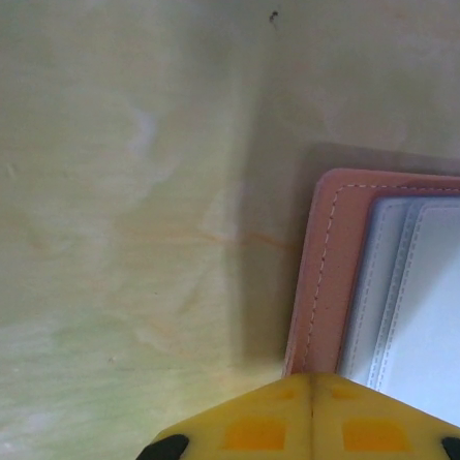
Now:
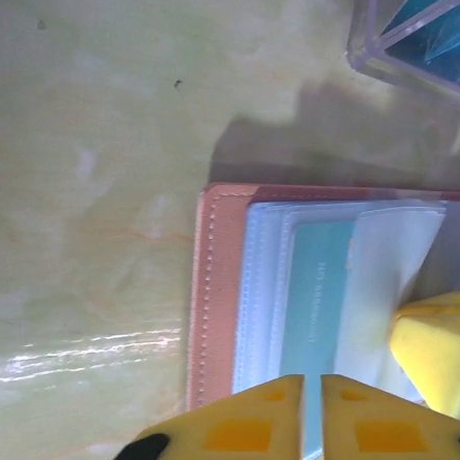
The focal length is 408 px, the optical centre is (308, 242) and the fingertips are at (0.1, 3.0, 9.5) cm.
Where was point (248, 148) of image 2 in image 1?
[356, 119]
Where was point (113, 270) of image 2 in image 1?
[174, 285]
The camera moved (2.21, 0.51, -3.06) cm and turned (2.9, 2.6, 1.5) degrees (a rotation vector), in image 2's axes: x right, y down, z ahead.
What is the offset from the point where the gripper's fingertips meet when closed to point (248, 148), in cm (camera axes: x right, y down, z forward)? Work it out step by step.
Match in image 1: (356, 119)
Lens distortion: small
Corrected for the turn = (356, 119) rotated by (-2.9, -2.6, -1.5) degrees = (334, 141)
Parallax in x = 334 − 248 = 86 px
Pixels from centre = 334 − 308 = 26 px
Depth = (focal length × move right − pixels from centre × move ahead) / parallax = (408 × 2.21 − 26 × (-3.06)) / 86 = (901.68 − (-79.56)) / 86 = 981.24 / 86 = 11.4 cm
Right of the camera = (x − centre x) × depth / focal length = (248 − 308) × 11.4 / 408 = -1.7 cm
Down from the camera = (y − centre y) × depth / focal length = (148 − 242) × 11.4 / 408 = -2.6 cm
From the fingertips = (right, down, depth) − fingertips = (-1.7, -2.6, 11.4) − (0.1, 3.0, 9.5) = (-1.8, -5.6, 1.9) cm
Between the fingers? no
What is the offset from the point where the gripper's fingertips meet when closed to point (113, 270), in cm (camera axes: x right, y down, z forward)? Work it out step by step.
Match in image 1: (174, 285)
Lens distortion: small
Corrected for the turn = (174, 285) rotated by (-2.9, -2.6, -1.5) degrees = (154, 311)
Parallax in x = 154 − 113 = 41 px
Pixels from centre = 154 − 308 = -154 px
Depth = (focal length × move right − pixels from centre × move ahead) / parallax = (408 × 2.21 − (-154) × (-3.06)) / 41 = (901.68 − 471.24) / 41 = 430.44 / 41 = 10.5 cm
Right of the camera = (x − centre x) × depth / focal length = (113 − 308) × 10.5 / 408 = -5.0 cm
Down from the camera = (y − centre y) × depth / focal length = (270 − 242) × 10.5 / 408 = 0.7 cm
From the fingertips = (right, down, depth) − fingertips = (-5.0, 0.7, 10.5) − (0.1, 3.0, 9.5) = (-5.1, -2.3, 1.0) cm
Between the fingers? no
